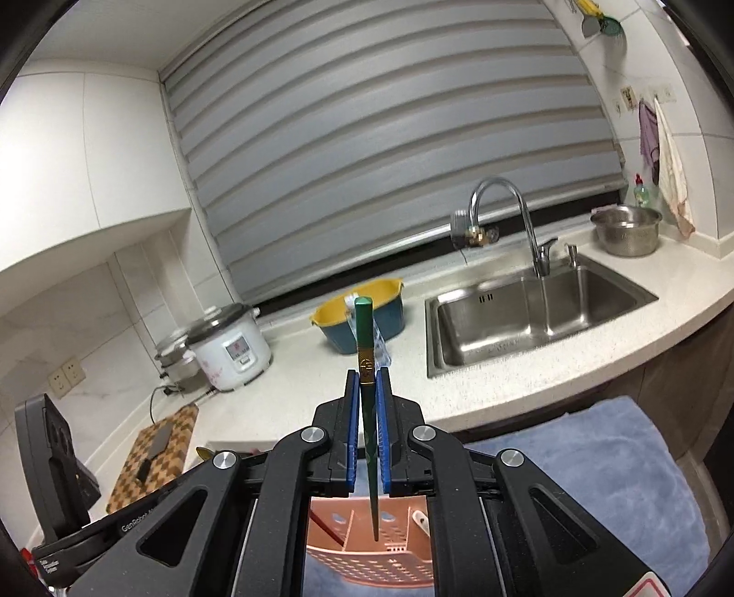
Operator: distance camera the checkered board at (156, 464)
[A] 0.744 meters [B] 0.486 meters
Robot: B
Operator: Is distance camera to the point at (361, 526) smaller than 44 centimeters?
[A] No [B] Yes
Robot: B
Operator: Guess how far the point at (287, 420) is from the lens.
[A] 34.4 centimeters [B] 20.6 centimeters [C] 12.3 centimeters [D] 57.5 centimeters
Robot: D
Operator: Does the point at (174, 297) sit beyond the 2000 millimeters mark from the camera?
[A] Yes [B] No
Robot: B
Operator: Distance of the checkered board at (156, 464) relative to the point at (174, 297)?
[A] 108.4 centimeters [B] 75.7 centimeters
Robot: B
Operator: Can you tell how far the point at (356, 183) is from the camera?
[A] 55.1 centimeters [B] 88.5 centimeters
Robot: B
